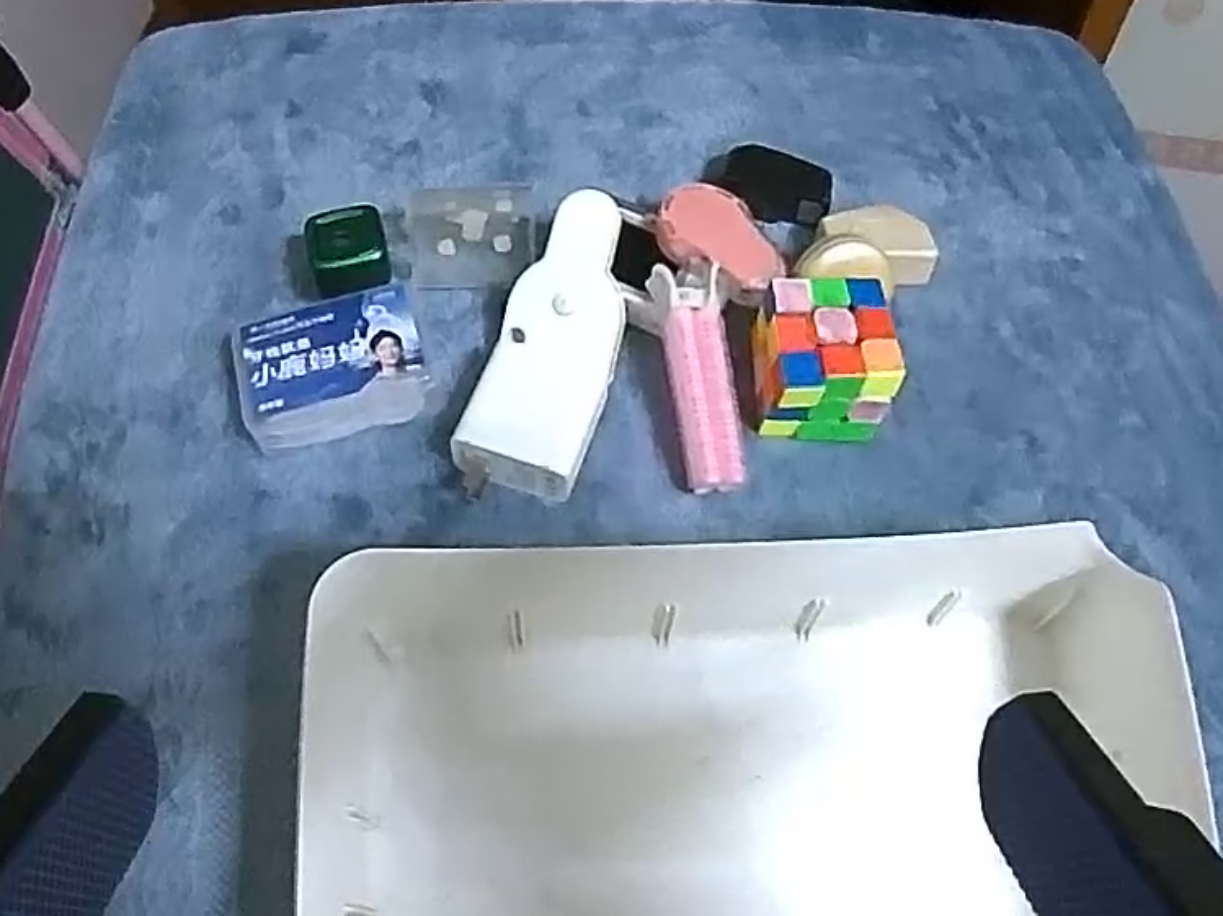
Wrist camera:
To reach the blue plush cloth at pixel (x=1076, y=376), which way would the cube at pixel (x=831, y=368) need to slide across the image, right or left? Right
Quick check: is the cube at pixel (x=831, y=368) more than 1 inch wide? Yes
